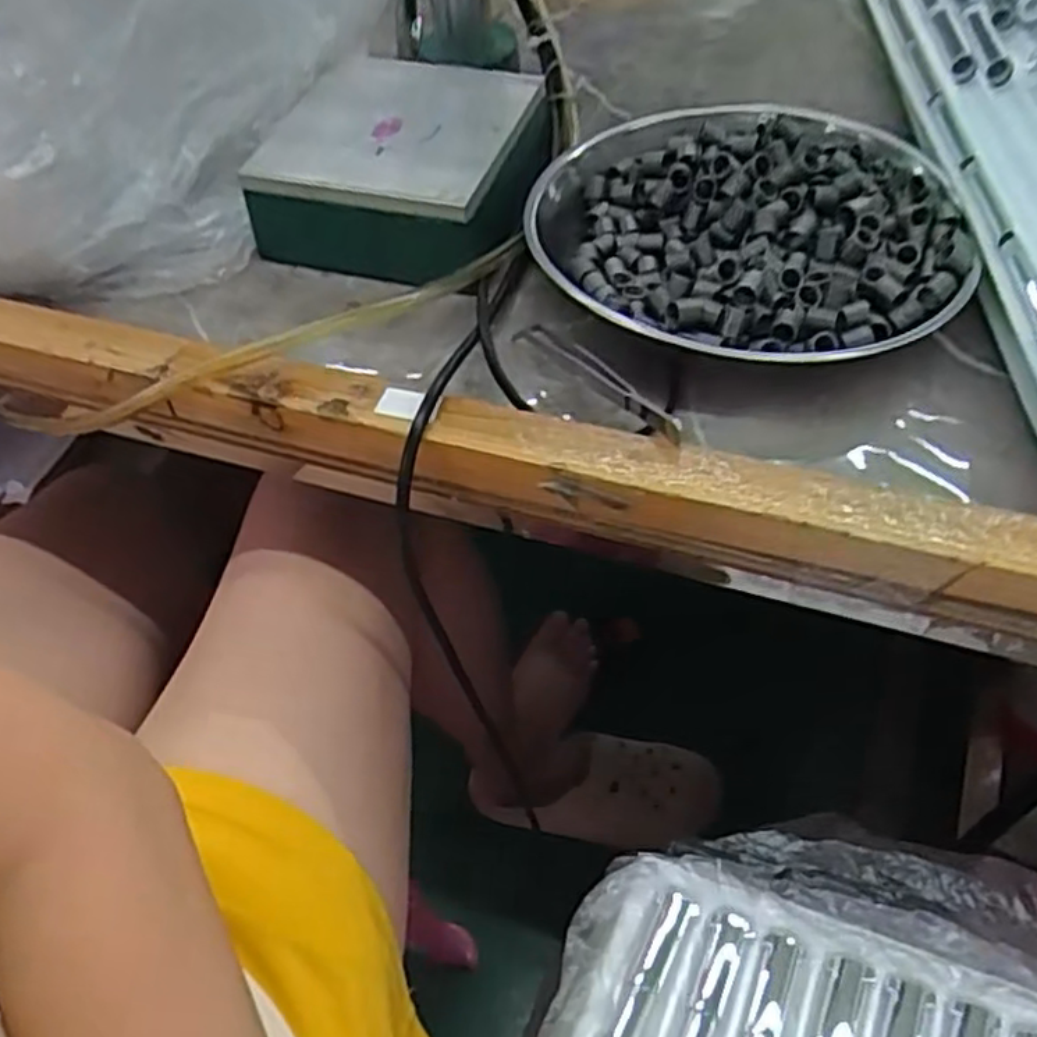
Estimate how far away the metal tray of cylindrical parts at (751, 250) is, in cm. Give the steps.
Edge pixels: (524, 239), (975, 239)
Real size ≈ 21.4 cm
Size in pixels = 975 − 524 = 451 px
Focal length ≈ 870 px
Distance = focal length × real size / size in pixels = 870 × 21.4 / 451 = 41.3 cm
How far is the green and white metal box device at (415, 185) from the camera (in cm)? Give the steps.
Edge pixels: (239, 171), (542, 171)
Real size ≈ 16.1 cm
Size in pixels = 542 − 239 = 303 px
Distance = focal length × real size / size in pixels = 870 × 16.1 / 303 = 46.2 cm
